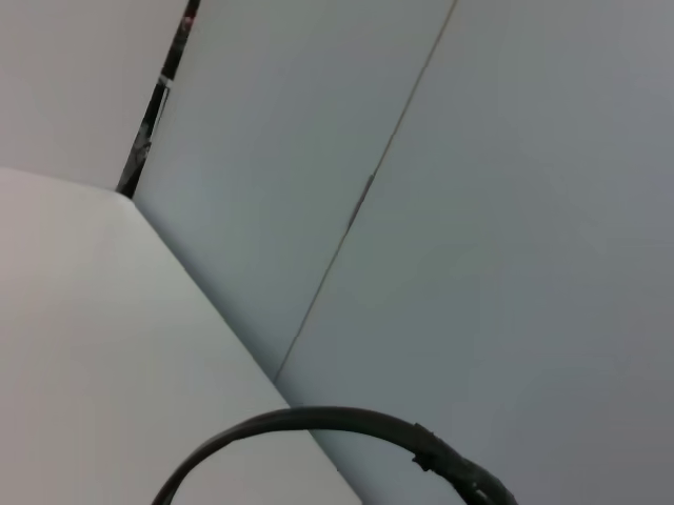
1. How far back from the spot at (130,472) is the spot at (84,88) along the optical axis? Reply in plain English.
About 35.6 cm further away.
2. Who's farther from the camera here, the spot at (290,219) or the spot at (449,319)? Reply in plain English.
The spot at (290,219) is more distant.
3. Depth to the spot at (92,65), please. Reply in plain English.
Roughly 72.9 cm from the viewpoint.
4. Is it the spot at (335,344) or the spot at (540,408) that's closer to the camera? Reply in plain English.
Going with the spot at (540,408).
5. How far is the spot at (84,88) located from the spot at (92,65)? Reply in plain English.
Approximately 2.8 cm.
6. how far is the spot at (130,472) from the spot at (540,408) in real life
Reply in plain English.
Approximately 24.6 cm.
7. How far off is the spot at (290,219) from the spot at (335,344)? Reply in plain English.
It's about 13.1 cm.
